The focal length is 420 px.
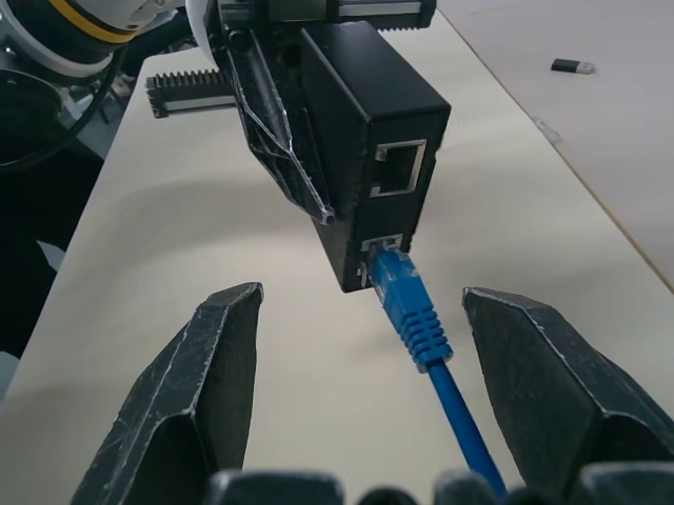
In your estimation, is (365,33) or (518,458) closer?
(518,458)

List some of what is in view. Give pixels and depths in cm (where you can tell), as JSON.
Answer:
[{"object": "small matte black box", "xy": [369, 158], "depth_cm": 9.3}, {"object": "bright blue Ethernet cable", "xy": [420, 327]}]

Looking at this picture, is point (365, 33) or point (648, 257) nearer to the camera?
point (365, 33)

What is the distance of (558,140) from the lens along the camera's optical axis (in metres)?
0.322

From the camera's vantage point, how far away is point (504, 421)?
0.082 meters

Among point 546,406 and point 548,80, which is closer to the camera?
point 546,406

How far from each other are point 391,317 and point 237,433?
51 millimetres

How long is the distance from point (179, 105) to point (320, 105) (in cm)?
7.1

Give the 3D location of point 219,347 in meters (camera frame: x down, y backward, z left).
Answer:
(0.016, -0.069, 0.019)

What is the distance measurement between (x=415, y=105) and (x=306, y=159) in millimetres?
32

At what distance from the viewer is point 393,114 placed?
8.8 cm

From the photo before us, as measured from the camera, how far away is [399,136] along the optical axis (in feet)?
0.299

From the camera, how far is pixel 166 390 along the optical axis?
0.202ft

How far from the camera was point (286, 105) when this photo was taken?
11.0cm

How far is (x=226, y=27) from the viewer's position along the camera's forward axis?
124mm

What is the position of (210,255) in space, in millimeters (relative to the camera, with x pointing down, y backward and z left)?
(2, -295, 86)

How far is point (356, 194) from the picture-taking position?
0.099m

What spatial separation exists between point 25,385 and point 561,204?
36.2cm
